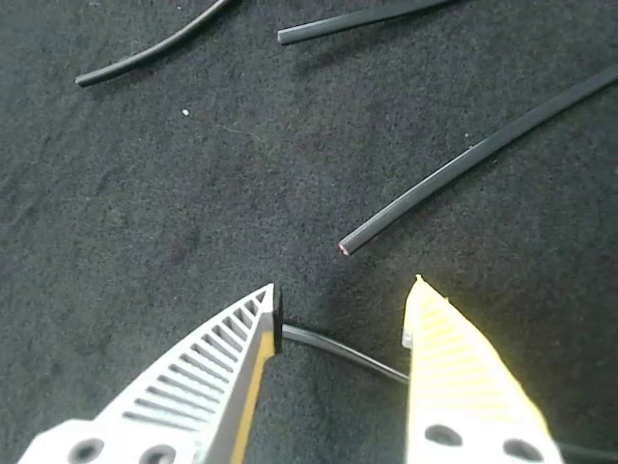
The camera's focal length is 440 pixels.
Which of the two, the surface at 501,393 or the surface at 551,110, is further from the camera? surface at 551,110
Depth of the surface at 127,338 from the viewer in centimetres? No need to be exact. 15
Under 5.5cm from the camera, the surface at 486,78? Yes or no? No.
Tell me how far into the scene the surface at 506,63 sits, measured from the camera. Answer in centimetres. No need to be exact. 13
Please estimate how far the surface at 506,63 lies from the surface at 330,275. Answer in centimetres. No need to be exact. 8
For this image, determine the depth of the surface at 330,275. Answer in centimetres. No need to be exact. 14
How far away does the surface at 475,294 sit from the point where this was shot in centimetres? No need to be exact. 13
